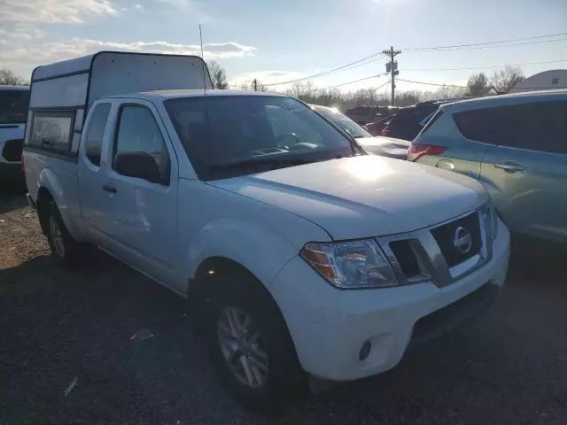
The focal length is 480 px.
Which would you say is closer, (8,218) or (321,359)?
(321,359)

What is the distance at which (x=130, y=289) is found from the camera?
475 centimetres

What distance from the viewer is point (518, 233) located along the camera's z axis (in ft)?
13.9

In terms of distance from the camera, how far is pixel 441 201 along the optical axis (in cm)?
265

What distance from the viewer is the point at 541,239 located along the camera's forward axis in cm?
408

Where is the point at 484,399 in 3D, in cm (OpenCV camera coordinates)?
(115, 107, 276)

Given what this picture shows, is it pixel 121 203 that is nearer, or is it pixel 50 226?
pixel 121 203

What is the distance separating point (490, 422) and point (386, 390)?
0.58m

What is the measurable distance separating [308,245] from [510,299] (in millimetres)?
2568

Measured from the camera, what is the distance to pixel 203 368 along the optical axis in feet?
10.8

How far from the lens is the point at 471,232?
2750mm

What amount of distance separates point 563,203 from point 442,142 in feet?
4.38

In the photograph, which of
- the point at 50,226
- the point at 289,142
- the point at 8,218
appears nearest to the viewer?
the point at 289,142

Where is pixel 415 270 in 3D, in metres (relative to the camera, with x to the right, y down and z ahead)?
(0.65, 0.28, 2.37)

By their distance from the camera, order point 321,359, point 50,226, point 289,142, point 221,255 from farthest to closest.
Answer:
point 50,226 → point 289,142 → point 221,255 → point 321,359

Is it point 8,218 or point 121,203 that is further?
point 8,218

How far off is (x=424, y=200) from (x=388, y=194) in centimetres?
19

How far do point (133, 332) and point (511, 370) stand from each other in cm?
276

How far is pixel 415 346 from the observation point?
2.35m

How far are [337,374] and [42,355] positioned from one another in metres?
2.47

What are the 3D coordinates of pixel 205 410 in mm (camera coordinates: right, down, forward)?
(-456, 1165, 2844)

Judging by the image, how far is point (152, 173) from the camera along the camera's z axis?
10.6 ft

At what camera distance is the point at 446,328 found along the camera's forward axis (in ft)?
8.00
